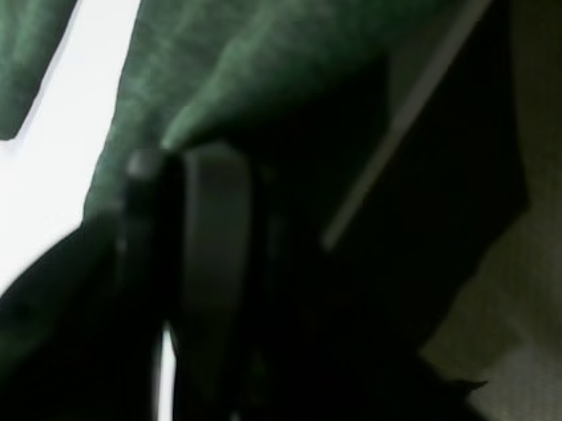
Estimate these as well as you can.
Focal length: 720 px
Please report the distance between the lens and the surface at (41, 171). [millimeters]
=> 208 mm
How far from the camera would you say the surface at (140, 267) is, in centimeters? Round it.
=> 9 cm
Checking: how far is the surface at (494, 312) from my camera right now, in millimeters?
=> 763 mm
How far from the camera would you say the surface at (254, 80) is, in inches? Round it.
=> 5 in
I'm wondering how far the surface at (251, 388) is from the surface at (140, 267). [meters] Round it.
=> 0.02 m
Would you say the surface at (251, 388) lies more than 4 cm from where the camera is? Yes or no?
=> yes
